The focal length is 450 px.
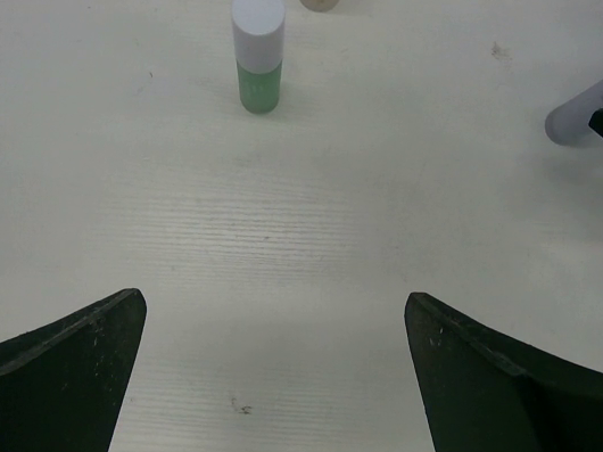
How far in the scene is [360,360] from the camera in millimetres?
336

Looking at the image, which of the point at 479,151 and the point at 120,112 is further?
the point at 479,151

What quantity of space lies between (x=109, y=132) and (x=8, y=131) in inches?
2.99

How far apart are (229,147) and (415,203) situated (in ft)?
0.503

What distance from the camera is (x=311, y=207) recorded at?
34.8 centimetres

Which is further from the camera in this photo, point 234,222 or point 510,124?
point 510,124

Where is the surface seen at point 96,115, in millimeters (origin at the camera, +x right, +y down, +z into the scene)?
(-159, -85, 342)

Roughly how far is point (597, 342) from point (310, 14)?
13.89 inches

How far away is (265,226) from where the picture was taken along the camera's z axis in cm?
34.3

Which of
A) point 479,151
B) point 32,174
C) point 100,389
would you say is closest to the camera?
point 100,389

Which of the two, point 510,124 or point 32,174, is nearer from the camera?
point 32,174

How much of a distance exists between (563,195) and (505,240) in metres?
0.064

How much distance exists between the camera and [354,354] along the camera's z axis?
0.336m

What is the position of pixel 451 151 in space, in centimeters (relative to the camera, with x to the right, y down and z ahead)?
(12.1, -5.9, 36.5)

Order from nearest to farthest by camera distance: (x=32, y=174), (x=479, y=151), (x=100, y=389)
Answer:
1. (x=100, y=389)
2. (x=32, y=174)
3. (x=479, y=151)

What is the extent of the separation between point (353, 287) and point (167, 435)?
176 millimetres

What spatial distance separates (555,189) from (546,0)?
0.164m

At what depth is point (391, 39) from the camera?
14.71 inches

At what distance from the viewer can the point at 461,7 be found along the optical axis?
1.257 ft

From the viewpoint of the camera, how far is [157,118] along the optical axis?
346mm

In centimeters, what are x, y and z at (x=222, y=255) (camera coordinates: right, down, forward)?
(-6.0, 2.3, 33.7)

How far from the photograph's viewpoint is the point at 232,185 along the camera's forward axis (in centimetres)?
34.5

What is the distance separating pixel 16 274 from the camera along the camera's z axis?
32.1cm
